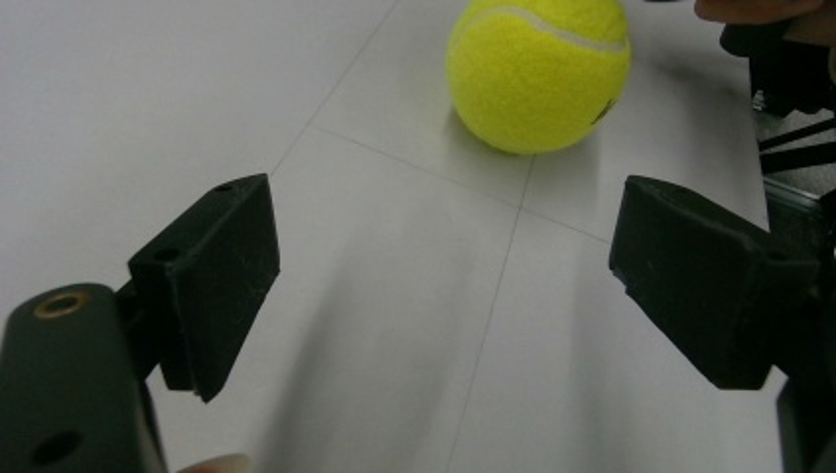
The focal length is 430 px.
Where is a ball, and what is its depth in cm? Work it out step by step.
Location: (539, 69)
Endpoints: (448, 77), (626, 77)
Span in pixels = 626 - 448 = 178 px
Physical span: about 6.0 cm
Depth = focal length * physical span / span in pixels = 430 * 6.0 / 178 = 14.5 cm
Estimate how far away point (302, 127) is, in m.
0.173
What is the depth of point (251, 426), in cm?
11.4
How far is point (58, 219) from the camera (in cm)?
13.4
